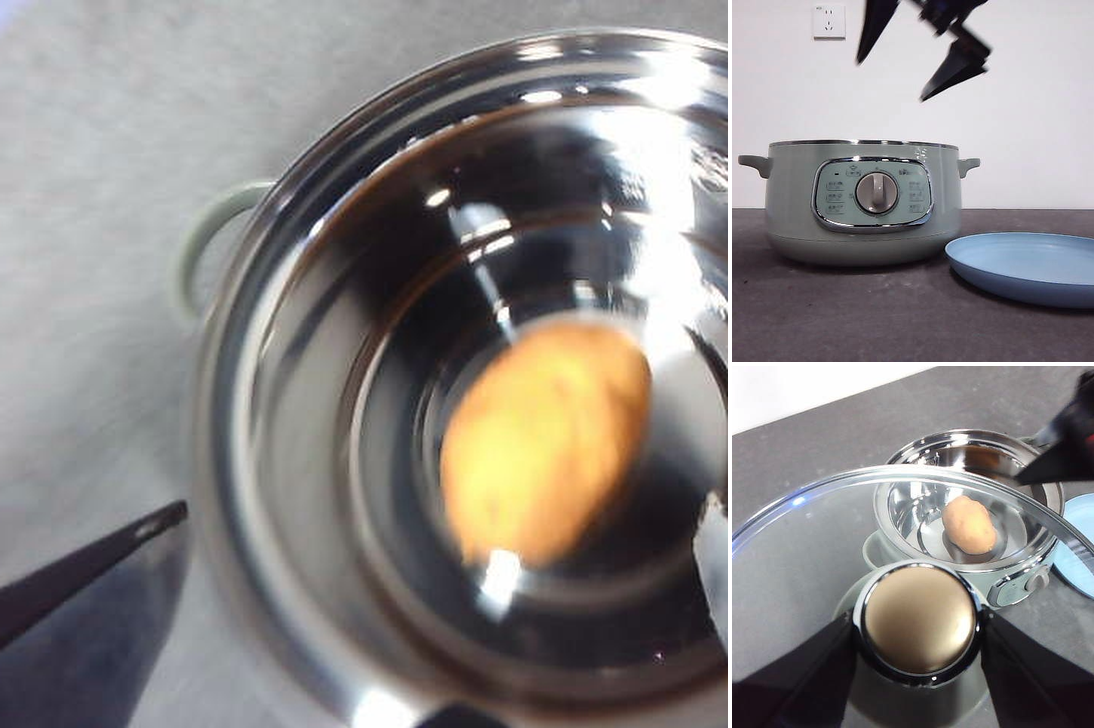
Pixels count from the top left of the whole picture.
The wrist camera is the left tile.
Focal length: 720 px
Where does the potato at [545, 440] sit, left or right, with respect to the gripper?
right
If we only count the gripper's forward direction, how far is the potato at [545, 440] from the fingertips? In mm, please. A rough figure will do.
96
